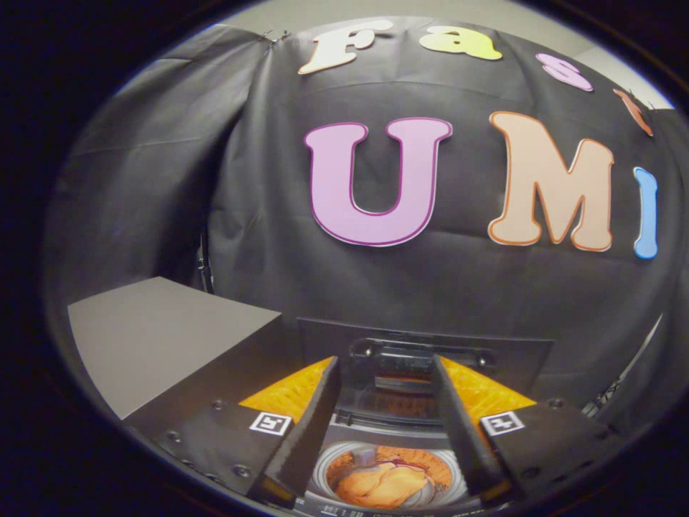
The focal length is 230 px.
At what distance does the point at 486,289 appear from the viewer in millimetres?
390

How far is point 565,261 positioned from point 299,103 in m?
0.730

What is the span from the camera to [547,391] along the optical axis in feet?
1.191

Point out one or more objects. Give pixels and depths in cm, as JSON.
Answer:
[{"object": "grey top-loading washing machine", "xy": [388, 431], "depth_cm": 28.5}, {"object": "raised dark lid", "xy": [424, 345], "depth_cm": 24.4}]

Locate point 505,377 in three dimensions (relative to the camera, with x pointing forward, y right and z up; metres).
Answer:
(0.218, 0.203, -0.183)

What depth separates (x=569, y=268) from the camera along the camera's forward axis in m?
0.308

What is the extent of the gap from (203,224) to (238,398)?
0.526 metres

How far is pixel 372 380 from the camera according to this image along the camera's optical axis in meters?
0.285

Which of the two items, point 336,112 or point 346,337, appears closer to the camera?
point 346,337

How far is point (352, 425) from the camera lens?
1.001 feet

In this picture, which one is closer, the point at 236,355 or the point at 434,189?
the point at 236,355

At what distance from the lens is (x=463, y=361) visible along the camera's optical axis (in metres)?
0.224

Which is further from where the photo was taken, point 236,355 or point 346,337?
point 346,337

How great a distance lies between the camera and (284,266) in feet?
1.892

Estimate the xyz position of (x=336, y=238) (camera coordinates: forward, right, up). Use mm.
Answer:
(498, -17, 50)

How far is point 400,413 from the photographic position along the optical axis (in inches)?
11.69

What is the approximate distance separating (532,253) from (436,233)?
0.642ft

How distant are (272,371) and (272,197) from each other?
440 millimetres
